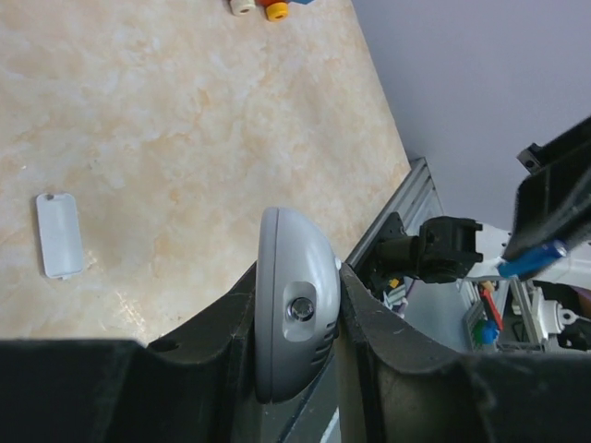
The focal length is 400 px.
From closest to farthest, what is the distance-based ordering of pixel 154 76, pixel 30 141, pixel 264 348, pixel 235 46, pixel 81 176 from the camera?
1. pixel 264 348
2. pixel 30 141
3. pixel 81 176
4. pixel 154 76
5. pixel 235 46

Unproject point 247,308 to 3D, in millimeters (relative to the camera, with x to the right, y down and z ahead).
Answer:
(-12, 22, 99)

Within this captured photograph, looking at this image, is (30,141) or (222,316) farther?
(30,141)

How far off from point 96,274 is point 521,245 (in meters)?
0.299

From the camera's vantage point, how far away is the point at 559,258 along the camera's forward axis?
0.230 m

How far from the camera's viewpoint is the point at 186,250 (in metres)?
0.374

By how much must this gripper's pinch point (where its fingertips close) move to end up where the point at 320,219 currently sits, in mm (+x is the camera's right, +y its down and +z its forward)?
(33, -22, 395)

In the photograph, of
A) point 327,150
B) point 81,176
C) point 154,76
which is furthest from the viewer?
point 327,150

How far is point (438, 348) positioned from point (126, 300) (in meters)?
0.300

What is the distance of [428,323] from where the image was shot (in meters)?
0.760

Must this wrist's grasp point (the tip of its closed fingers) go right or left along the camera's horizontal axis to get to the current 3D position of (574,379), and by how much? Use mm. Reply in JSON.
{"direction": "right", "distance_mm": 21}

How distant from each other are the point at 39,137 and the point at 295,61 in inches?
14.02

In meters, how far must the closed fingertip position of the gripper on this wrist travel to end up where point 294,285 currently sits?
0.063

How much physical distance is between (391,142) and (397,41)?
19.4cm

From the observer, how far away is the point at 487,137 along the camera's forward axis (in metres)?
0.761

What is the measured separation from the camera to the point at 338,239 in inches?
22.44

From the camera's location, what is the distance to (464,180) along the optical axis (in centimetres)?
83.0

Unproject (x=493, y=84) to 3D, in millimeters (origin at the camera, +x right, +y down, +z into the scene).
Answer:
(356, -247, 708)

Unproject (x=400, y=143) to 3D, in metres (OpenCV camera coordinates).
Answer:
(0.205, -0.153, 0.778)

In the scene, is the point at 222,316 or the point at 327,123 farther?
the point at 327,123

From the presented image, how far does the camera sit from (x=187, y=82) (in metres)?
0.399

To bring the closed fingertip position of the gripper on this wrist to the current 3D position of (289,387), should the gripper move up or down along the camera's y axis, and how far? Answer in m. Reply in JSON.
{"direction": "down", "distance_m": 0.018}

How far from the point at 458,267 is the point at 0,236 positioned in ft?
1.620

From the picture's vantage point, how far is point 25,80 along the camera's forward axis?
0.287m

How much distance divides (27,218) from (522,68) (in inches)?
29.30

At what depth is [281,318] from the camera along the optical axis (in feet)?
0.279

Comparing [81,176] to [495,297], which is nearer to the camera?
[81,176]
